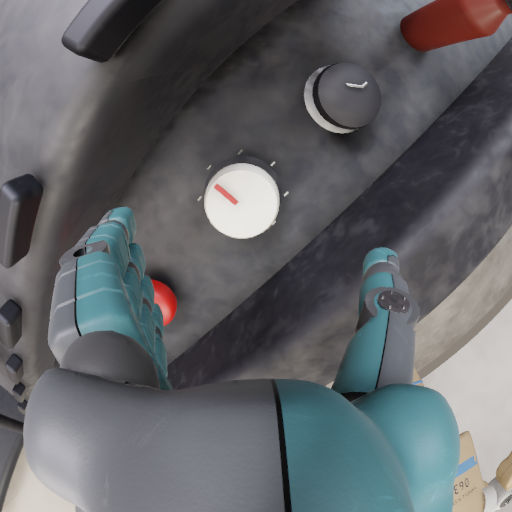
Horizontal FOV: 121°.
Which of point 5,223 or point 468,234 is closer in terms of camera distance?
point 5,223

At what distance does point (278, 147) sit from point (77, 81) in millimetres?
291

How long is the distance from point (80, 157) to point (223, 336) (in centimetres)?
38.0

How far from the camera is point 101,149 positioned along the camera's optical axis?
0.17 m

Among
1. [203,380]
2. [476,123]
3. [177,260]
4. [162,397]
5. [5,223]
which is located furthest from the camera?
[177,260]

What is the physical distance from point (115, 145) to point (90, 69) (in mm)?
90

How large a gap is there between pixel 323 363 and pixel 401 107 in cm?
43.7

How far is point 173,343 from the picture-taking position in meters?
0.55

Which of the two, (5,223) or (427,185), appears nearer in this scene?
(5,223)

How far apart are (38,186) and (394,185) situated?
426 millimetres

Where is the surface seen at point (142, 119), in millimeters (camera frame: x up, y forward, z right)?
(142, 204, -118)

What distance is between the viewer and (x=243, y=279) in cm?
46.0

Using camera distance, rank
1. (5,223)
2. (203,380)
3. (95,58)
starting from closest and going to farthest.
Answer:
(95,58), (5,223), (203,380)

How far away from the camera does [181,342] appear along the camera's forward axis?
54.6cm

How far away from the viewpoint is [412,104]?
0.30 m

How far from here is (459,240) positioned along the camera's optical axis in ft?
0.75

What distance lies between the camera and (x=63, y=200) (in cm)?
17.4

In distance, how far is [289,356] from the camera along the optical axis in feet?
1.01

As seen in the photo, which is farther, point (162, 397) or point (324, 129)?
point (324, 129)

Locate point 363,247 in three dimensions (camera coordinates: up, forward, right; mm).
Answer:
(11, 291, 139)

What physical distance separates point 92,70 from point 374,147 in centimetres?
39.7

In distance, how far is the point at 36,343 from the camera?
29.6 cm

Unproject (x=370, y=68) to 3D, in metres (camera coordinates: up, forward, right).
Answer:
(0.303, 0.277, 0.185)
